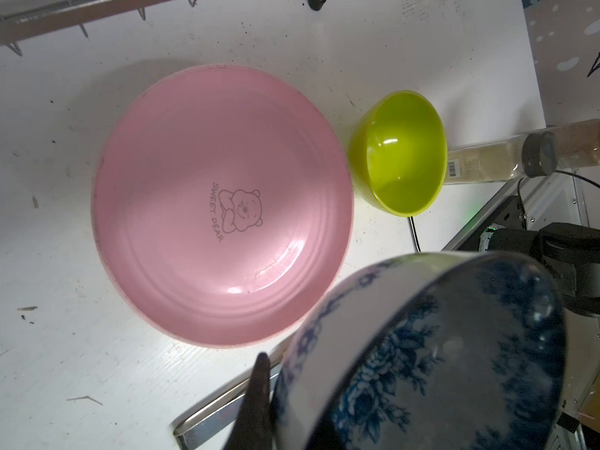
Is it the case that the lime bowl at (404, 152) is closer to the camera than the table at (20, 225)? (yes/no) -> no
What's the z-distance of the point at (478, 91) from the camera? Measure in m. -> About 0.388 metres.
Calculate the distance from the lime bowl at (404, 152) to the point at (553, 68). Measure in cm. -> Looks like 43.8 centimetres.
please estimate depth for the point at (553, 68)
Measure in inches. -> 19.4 inches or so.
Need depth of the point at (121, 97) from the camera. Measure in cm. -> The depth is 18.4 centimetres.
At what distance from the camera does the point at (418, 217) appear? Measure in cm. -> Maybe 35.0 centimetres.
